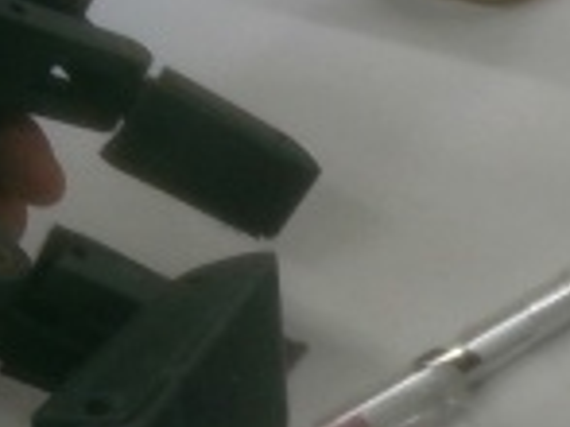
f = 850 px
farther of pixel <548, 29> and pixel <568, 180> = Pixel <548, 29>
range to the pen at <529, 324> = 7 in
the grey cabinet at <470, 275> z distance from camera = Grey cabinet not found
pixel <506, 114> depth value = 10 in
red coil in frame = Nope
